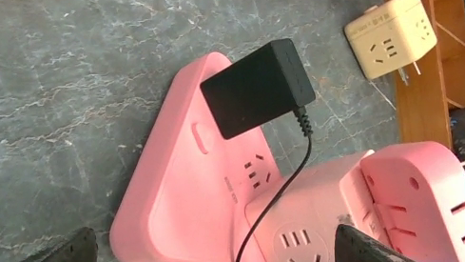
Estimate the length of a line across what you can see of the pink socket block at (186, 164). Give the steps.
Real span ≈ 6.8 cm
Edges: (144, 146), (255, 195)
Apparent span = √((255 - 144)² + (195 - 146)²) = 121 px
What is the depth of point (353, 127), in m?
0.375
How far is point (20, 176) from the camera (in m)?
0.196
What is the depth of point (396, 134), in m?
0.421
